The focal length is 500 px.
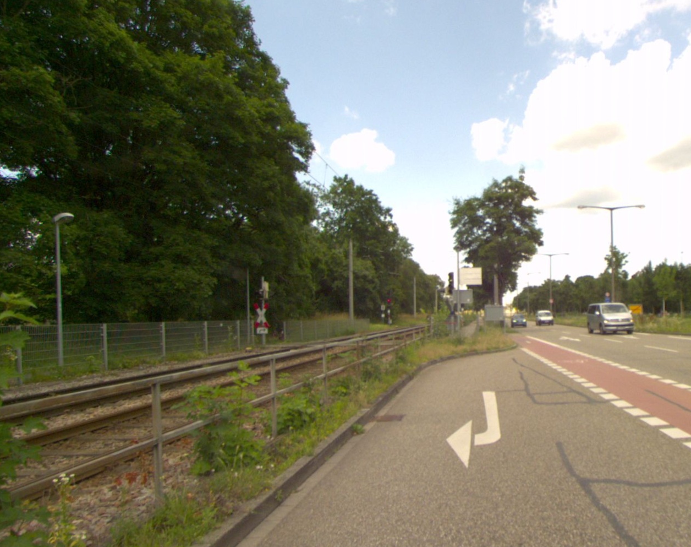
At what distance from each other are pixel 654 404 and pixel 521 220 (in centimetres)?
3352

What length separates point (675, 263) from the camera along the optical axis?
2153 inches

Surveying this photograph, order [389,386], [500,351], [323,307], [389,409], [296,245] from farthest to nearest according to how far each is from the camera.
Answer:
[323,307] > [296,245] > [500,351] > [389,386] > [389,409]

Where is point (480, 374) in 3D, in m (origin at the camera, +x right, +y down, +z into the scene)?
(3.68, 2.69, 12.97)

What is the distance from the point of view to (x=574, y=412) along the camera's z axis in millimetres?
7322

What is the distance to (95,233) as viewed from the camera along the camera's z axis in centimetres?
2114

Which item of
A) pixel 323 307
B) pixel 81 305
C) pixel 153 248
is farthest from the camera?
pixel 323 307

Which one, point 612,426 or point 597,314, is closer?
point 612,426

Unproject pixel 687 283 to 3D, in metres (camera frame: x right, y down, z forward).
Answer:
(41.90, 0.71, 53.23)

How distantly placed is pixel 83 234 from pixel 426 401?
15.7m

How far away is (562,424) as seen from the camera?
661 centimetres

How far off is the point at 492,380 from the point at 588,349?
925 cm

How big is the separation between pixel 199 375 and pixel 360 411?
8.88m

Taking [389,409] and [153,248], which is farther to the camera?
[153,248]

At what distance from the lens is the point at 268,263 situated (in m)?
29.2

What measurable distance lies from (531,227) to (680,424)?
1315 inches

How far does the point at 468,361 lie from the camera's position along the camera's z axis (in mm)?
16482

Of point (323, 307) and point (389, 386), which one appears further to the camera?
point (323, 307)

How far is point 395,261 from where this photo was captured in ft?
220

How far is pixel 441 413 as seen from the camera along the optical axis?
8186mm

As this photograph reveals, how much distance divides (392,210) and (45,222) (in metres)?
50.9

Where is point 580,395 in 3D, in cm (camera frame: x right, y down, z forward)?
(453, 232, 875)

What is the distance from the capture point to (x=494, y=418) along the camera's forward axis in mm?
7406
